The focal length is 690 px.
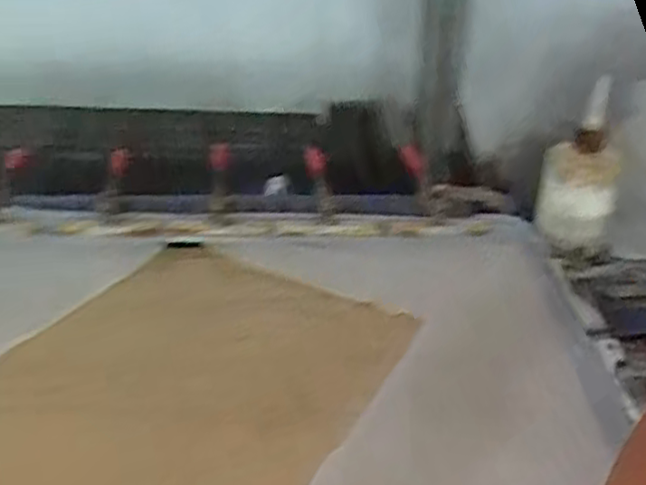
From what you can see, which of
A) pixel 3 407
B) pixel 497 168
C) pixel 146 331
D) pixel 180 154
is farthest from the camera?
pixel 497 168

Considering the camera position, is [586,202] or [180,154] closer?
[586,202]

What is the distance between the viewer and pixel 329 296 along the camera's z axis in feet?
2.921

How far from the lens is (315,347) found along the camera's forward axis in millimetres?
820

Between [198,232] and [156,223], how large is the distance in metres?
0.072

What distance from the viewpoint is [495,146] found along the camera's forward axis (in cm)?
235.1

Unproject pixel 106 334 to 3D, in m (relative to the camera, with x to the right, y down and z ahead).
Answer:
(-0.263, 0.111, 0.840)

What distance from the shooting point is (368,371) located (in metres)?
0.805

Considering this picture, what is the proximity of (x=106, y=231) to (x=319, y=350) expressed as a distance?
15.79 inches

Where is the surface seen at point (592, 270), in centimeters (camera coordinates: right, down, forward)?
(33.2, 3.4, 85.5)

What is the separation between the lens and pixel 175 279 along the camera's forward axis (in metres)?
0.956

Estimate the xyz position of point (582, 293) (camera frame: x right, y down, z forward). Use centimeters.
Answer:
(32.2, 6.3, 85.9)

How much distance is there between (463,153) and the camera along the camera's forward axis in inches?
86.82

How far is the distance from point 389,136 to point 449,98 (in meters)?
0.240

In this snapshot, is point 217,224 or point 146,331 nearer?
point 146,331

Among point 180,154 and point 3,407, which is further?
point 180,154

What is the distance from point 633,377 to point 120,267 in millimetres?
670

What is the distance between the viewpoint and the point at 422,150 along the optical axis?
2026 millimetres

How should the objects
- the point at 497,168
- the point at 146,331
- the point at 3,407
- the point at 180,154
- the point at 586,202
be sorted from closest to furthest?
the point at 3,407
the point at 146,331
the point at 586,202
the point at 180,154
the point at 497,168

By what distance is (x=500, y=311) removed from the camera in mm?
879

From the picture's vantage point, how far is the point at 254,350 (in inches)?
32.49

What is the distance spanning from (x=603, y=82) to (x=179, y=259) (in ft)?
2.150

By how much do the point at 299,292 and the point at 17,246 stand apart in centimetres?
42.1
